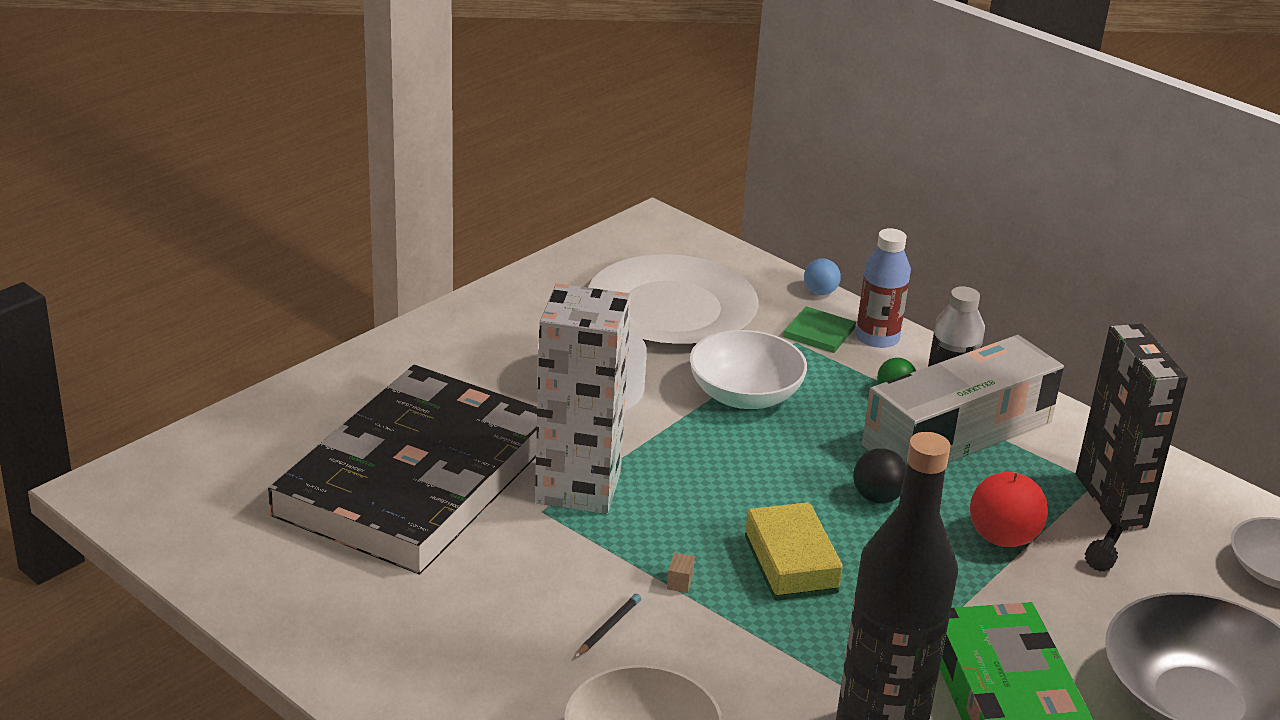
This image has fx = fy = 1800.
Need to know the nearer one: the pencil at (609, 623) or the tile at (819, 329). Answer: pencil
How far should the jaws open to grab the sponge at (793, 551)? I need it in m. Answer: 0.07
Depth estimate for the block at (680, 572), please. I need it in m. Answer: 1.63
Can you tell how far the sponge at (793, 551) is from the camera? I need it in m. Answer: 1.65
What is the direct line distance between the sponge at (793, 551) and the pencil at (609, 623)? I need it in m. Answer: 0.19
